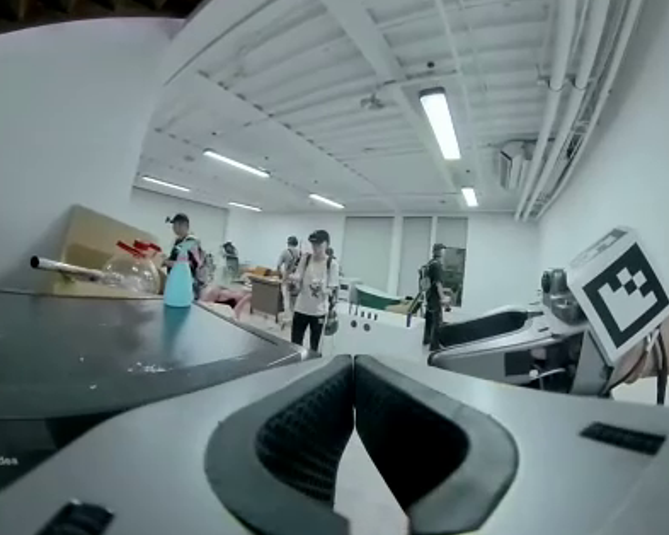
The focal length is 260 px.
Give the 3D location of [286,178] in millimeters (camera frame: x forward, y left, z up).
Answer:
(4460, 886, 1609)

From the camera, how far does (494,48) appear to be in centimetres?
121.4

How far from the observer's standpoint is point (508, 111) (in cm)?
189.0

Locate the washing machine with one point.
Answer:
[70, 375]

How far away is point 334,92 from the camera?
2.14m

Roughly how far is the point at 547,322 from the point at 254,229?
5.70 m

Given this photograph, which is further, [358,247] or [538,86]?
[358,247]

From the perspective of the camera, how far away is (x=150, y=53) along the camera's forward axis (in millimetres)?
1169

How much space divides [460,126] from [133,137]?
9.830ft

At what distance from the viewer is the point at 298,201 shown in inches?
204.29

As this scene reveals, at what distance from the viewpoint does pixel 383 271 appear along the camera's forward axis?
4772 mm

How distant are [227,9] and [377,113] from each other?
178.2cm

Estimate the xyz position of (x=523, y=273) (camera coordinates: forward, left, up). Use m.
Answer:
(3.615, -3.075, -0.180)

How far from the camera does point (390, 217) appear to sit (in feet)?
15.42

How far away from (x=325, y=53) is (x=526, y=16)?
147.3cm

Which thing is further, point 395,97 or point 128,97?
point 395,97

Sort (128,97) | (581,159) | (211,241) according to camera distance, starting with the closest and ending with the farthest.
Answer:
1. (128,97)
2. (581,159)
3. (211,241)

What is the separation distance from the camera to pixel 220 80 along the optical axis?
6.702 ft
